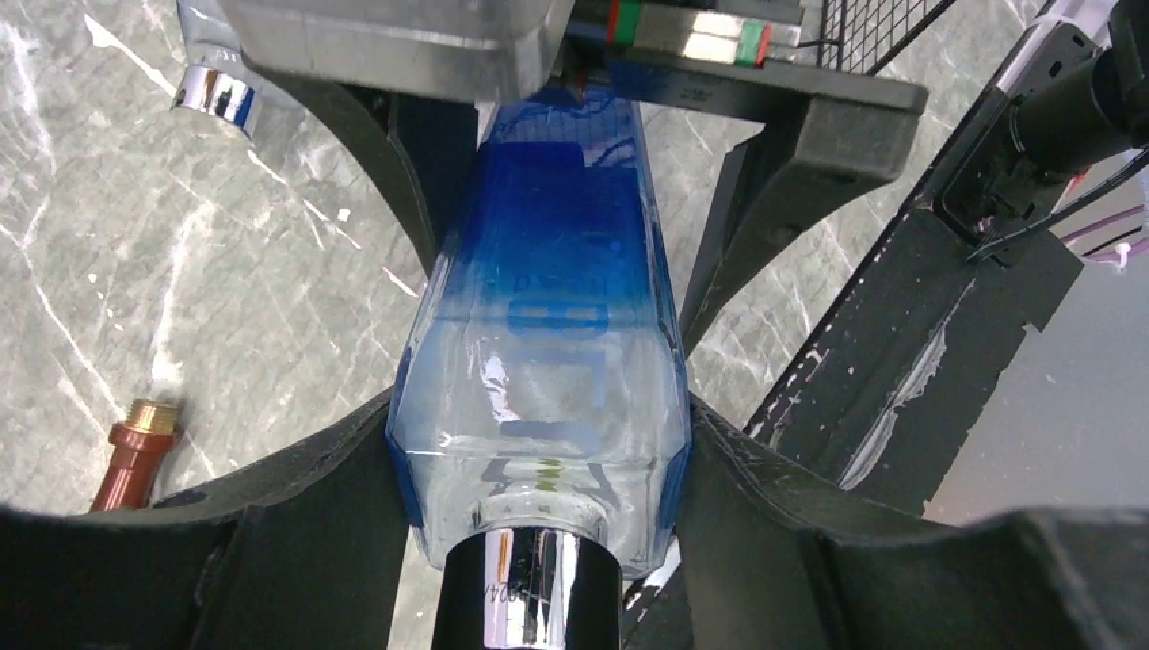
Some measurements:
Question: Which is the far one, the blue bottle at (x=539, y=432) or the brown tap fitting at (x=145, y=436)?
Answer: brown tap fitting

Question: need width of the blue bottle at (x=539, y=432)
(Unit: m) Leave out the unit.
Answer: 0.058

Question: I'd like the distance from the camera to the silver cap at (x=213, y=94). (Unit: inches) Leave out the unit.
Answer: 10.2

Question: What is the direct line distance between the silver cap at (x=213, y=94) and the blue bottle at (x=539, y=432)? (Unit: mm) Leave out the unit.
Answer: 246

